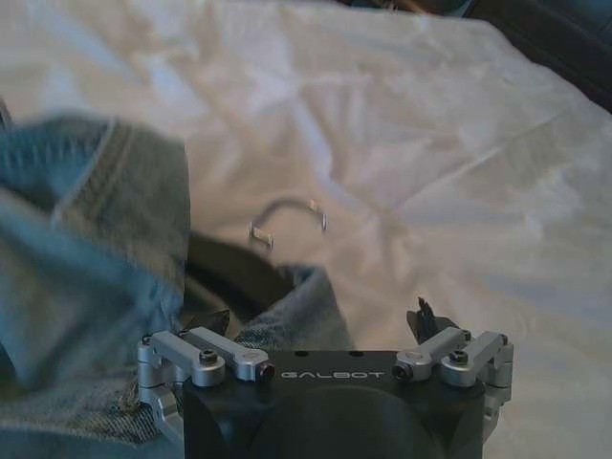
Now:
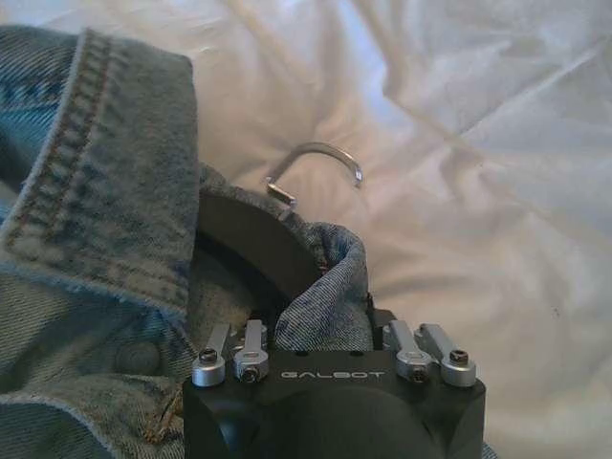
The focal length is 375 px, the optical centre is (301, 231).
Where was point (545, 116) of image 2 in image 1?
[458, 197]
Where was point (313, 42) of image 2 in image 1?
[277, 133]
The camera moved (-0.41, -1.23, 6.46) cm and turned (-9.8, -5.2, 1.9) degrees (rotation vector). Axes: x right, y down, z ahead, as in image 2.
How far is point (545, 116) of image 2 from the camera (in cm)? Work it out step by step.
Match in image 1: (458, 197)
Lens distortion: small
With the camera's turn undone = (458, 197) rotated by (9.8, 5.2, -1.9) degrees = (503, 121)
Shift in x = 503 − 545 = -42 px
Pixels from centre = 503 − 301 = 202 px
Depth = (focal length × move right − pixels from centre × move ahead) / shift = (375 × (-0.41) − 202 × 6.46) / (-42) = (-153.75 − 1304.92) / (-42) = -1458.67 / (-42) = 34.7 cm
